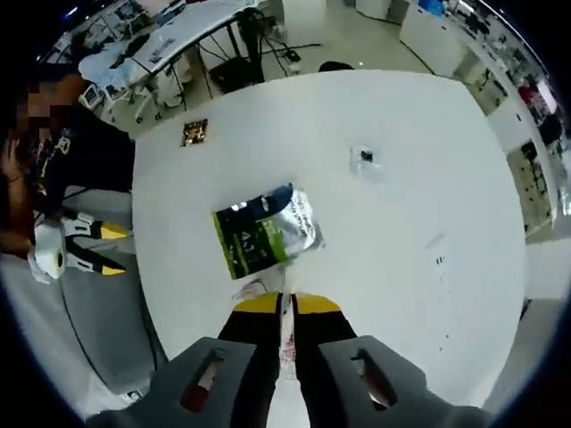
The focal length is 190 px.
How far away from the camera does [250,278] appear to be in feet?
0.93

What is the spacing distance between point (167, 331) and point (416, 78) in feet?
2.99

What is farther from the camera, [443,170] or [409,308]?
[443,170]

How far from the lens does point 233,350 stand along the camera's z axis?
0.05 m

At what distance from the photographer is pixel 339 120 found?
331 millimetres

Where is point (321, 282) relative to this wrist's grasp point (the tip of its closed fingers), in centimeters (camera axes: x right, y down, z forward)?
(4.3, 5.7, 14.9)

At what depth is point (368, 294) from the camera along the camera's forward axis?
268 millimetres

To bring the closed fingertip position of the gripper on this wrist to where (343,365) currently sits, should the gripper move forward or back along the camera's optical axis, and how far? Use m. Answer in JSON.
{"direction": "back", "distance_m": 0.085}

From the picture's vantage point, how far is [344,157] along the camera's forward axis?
315 mm

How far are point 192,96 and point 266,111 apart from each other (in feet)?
5.07

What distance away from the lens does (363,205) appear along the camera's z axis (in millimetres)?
297

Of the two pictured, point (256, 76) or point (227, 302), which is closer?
point (227, 302)

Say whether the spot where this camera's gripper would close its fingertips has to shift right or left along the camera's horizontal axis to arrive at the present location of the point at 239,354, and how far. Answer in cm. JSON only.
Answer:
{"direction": "left", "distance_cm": 2.7}

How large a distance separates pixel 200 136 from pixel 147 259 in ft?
0.90

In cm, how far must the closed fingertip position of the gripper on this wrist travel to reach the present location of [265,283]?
17.0

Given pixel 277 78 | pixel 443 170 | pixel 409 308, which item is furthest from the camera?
pixel 277 78

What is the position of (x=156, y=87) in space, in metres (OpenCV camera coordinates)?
(-1.139, -1.072, 1.084)

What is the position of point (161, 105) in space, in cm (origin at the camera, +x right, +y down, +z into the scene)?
(-125.1, -104.9, 136.1)

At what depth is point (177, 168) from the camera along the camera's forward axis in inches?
12.99

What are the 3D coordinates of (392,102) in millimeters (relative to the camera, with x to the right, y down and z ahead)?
(247, -255, 339)

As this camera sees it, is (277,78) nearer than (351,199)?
No

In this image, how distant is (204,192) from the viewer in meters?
0.32

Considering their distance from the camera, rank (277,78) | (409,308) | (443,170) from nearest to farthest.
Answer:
(409,308)
(443,170)
(277,78)

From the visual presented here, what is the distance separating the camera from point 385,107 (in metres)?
0.34

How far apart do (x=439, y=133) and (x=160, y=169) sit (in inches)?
25.78

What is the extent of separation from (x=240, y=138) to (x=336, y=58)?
173.0 centimetres

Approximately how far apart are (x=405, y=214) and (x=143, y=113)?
7.594 ft
